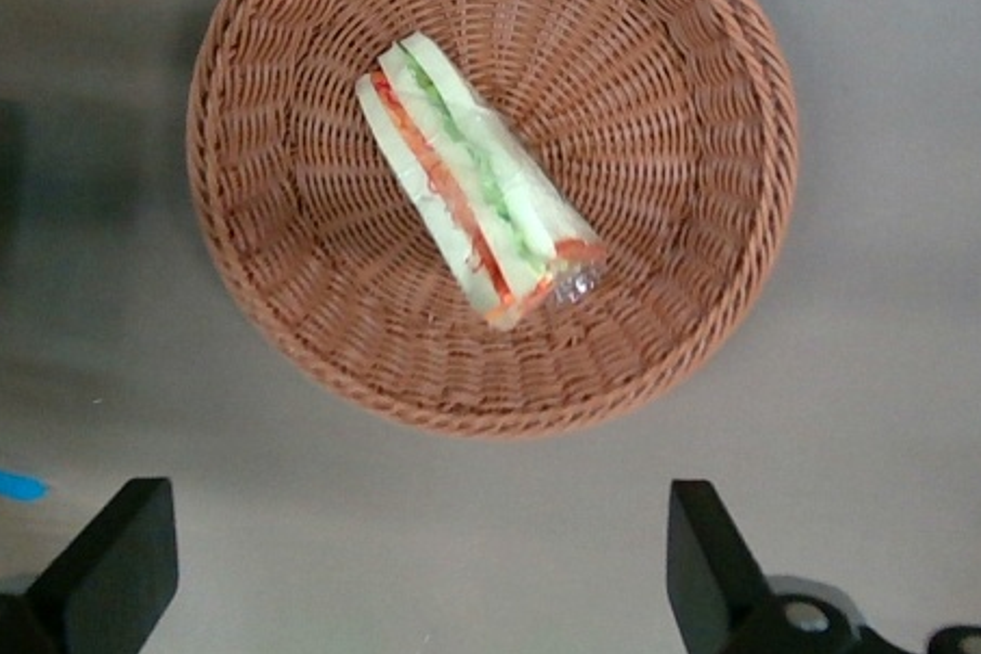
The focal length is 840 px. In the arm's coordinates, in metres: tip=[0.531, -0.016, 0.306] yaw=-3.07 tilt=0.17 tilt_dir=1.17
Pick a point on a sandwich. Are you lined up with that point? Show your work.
Sandwich: at (473, 187)
Spot straight below the gripper: (497, 192)
Error right in the picture: about -0.011 m
Error up in the picture: about 0.001 m
Picture right, in the arm's axes = (cos(yaw), sin(yaw)) = (cos(-3.07), sin(-3.07)) = (-0.997, -0.072)
Picture up, in the arm's axes = (-sin(yaw), cos(yaw)) = (0.072, -0.997)
Move = error right * picture right + error up * picture up = -0.011 * (-0.997, -0.072) + 0.001 * (0.072, -0.997) = (0.011, 0.000) m
Target = tip + move = (0.531, -0.016) + (0.011, 0.000) = (0.542, -0.016) m
Length of the move = sqrt(0.011^2 + 0.000^2) = 0.011 m
Lined up (within 0.02 m)? 0.011 < 0.02, so yes
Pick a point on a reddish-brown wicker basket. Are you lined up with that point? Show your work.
Reddish-brown wicker basket: at (702, 128)
Spot straight below the gripper: (497, 192)
Error right in the picture: about 0.100 m
Error up in the picture: about 0.010 m
Picture right, in the arm's axes = (cos(yaw), sin(yaw)) = (cos(-3.07), sin(-3.07)) = (-0.997, -0.072)
Picture up, in the arm's axes = (-sin(yaw), cos(yaw)) = (0.072, -0.997)
Move = error right * picture right + error up * picture up = 0.100 * (-0.997, -0.072) + 0.010 * (0.072, -0.997) = (-0.099, -0.017) m
Target = tip + move = (0.531, -0.016) + (-0.099, -0.017) = (0.432, -0.033) m
Length of the move = sqrt((-0.099)^2 + (-0.017)^2) = 0.100 m
Lined up (within 0.02 m)? 0.100 >= 0.02, so no
